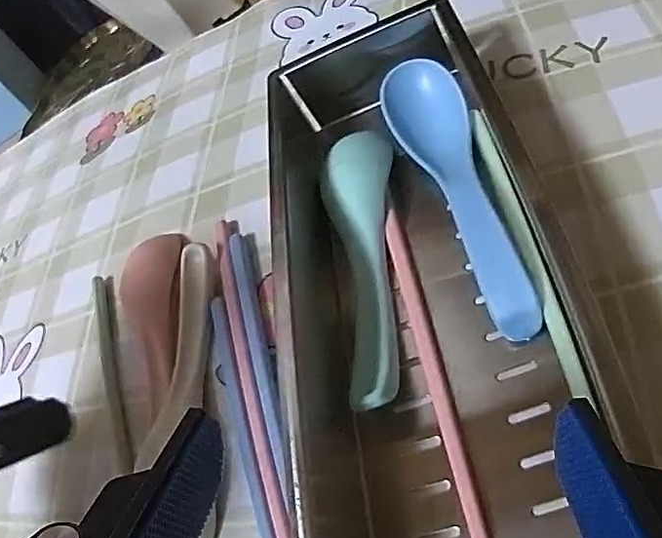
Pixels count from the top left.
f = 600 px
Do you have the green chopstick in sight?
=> yes
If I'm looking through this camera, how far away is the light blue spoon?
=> about 22.3 cm
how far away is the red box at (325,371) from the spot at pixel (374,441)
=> not in this picture
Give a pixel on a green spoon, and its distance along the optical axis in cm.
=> (363,258), 24.0 cm
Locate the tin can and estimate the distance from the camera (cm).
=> no tin can visible
